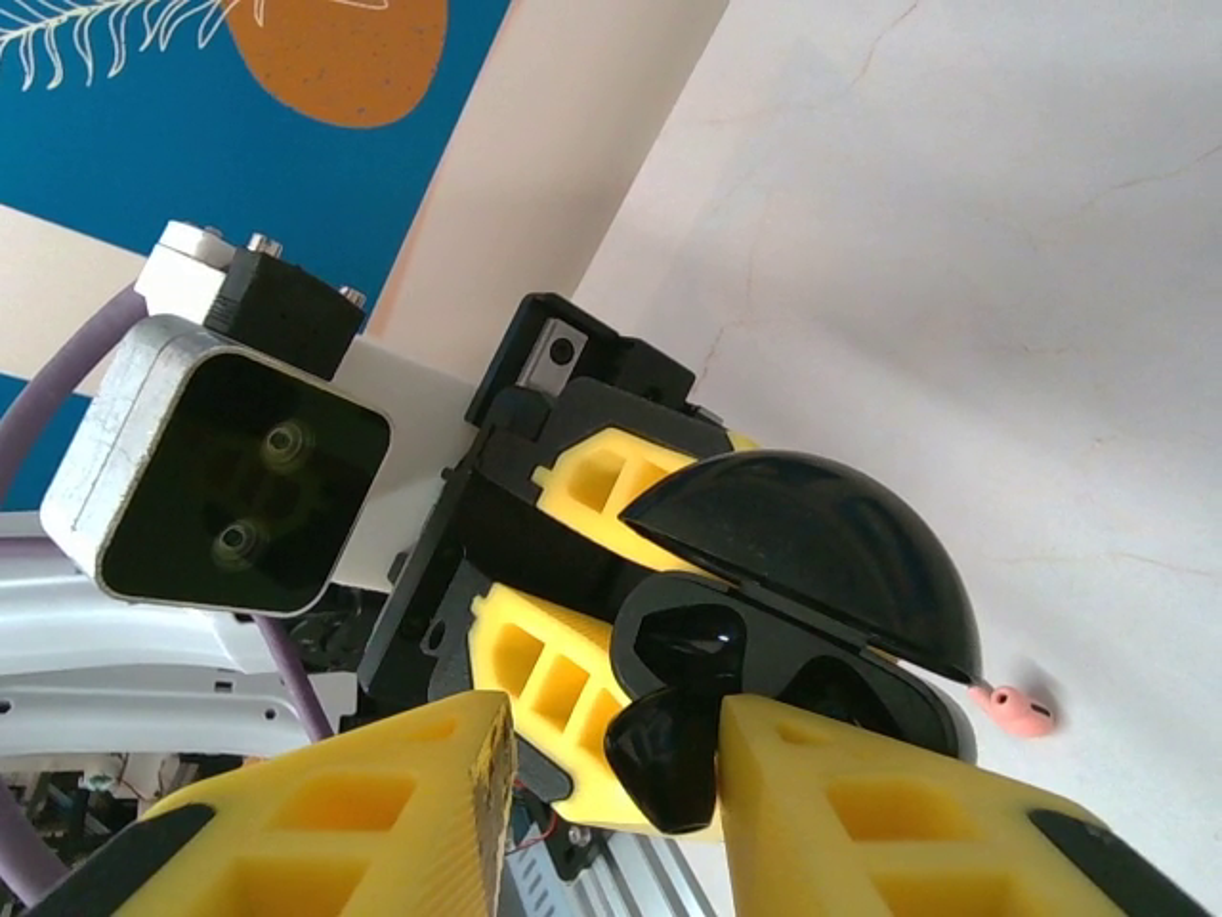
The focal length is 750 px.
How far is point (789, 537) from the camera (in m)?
0.088
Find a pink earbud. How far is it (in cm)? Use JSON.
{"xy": [1024, 717], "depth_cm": 27.0}
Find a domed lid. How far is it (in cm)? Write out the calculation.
Location: (795, 524)
Endpoints: (674, 472), (968, 605)
Apparent size = √((968 − 674)² + (605 − 472)²) = 323 px
True size ≈ 3.8 cm
Depth = focal length × true size / apparent size = 750 × 3.8 / 323 = 8.8 cm
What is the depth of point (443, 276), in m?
0.652
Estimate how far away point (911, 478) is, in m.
0.346
